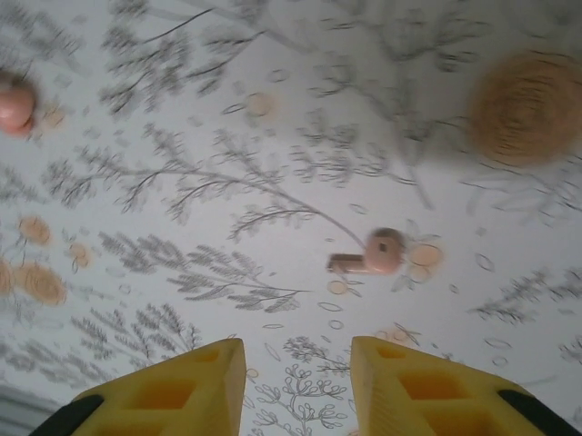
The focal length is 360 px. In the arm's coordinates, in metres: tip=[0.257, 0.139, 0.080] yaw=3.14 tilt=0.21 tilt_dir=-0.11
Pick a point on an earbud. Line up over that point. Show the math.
Earbud: at (383, 253)
Going straight down, the gripper lands at: (328, 234)
Error right in the image ≈ 0.024 m
Error up in the image ≈ -0.003 m
Image right, in the arm's axes = (cos(yaw), sin(yaw)) = (cos(3.14), sin(3.14)) = (-1.000, 0.002)
Image up, in the arm's axes = (-sin(yaw), cos(yaw)) = (-0.002, -1.000)
Move = error right × image right + error up × image up = 0.024 × (-1.000, 0.002) + (-0.003) × (-0.002, -1.000) = (-0.024, 0.003) m
Goal = tip + move = (0.257, 0.139) + (-0.024, 0.003) = (0.233, 0.142) m
Distance to move = √((-0.024)² + 0.003²) = 0.024 m
Lined up before the move (within 0.02 m)? 0.024 ≥ 0.02, so no
